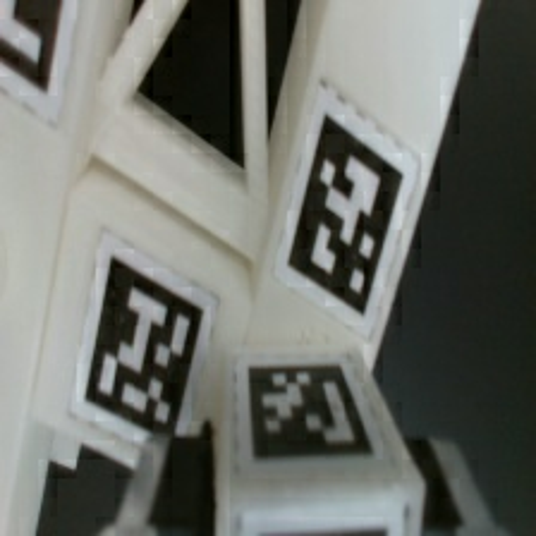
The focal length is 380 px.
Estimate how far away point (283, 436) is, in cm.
5.9
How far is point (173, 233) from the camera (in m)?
0.078
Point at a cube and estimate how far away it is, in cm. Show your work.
Location: (312, 446)
Opposite edges: (221, 441), (400, 441)
Span in the image = 400 − 221 = 179 px
Actual span ≈ 2.8 cm
Depth = focal length × actual span ÷ span in the image = 380 × 2.8 ÷ 179 = 5.9 cm
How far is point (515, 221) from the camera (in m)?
0.141
